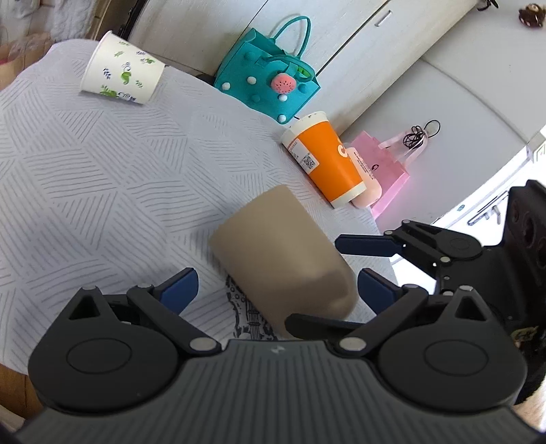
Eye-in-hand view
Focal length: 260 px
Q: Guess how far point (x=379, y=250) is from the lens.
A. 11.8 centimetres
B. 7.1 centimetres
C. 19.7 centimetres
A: C.
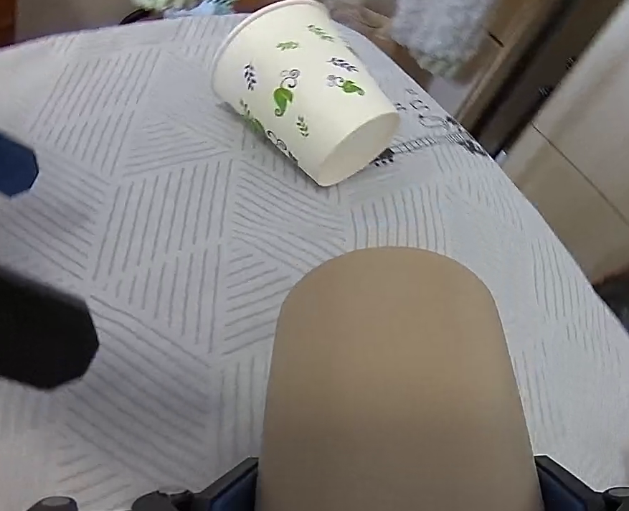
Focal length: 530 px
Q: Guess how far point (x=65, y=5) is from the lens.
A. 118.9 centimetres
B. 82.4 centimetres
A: A.
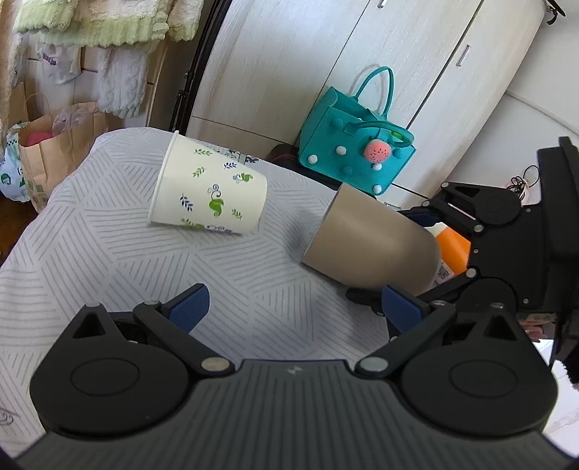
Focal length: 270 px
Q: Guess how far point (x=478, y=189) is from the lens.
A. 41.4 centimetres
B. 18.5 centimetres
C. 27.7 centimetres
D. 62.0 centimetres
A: B.
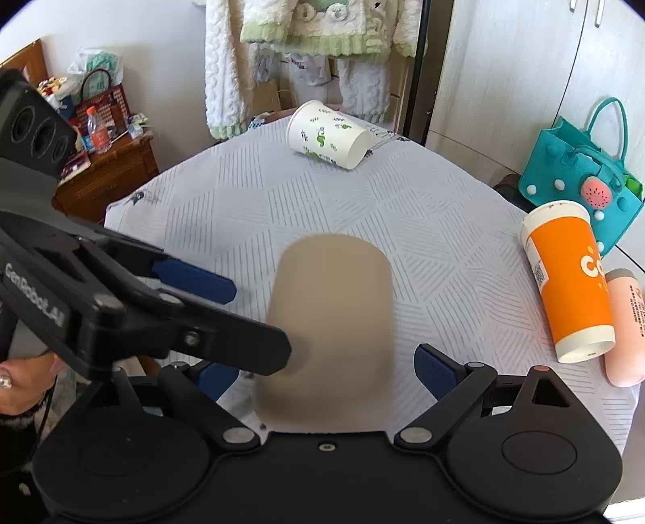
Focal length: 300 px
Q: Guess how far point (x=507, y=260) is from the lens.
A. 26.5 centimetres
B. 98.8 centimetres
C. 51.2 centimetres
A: A.
